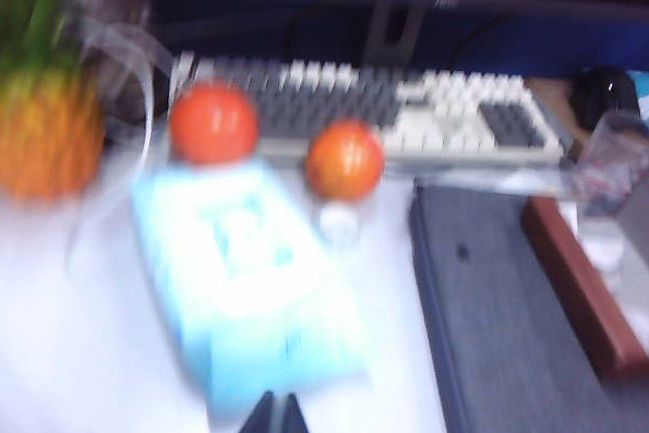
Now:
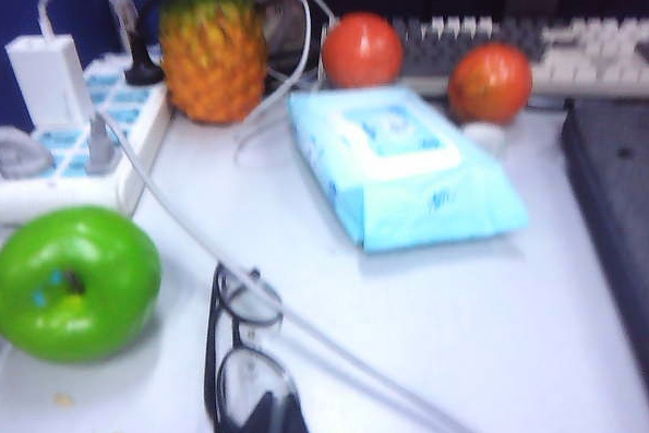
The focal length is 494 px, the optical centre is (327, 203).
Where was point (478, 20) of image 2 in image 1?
[337, 68]
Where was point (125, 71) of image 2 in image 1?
out of view
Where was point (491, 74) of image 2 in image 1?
[346, 160]
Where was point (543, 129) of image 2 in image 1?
[395, 200]
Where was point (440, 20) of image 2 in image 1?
[300, 65]
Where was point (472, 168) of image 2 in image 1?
[325, 290]
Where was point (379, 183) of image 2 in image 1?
[229, 321]
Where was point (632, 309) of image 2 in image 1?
out of view
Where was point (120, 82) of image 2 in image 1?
out of view
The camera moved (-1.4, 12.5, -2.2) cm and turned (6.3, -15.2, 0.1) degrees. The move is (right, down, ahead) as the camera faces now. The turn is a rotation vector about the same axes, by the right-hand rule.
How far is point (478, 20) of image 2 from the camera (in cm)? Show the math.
In image 1: (337, 68)
Lens distortion: small
With the camera's turn undone = (337, 68) rotated by (-6.3, 15.2, -0.1) degrees = (470, 121)
Parallax in y = 121 - 20 = 101 px
Pixels from centre = 121 - 203 = -82 px
Depth = (focal length * move down - pixels from centre * move ahead) / parallax = (494 * 12.5 - (-82) * (-2.2)) / 101 = (6175 - 180.4) / 101 = 5994.6 / 101 = 59.4 cm
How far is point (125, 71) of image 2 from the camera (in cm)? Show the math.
In image 1: out of view, so can't triangulate
Depth: about 50.2 cm
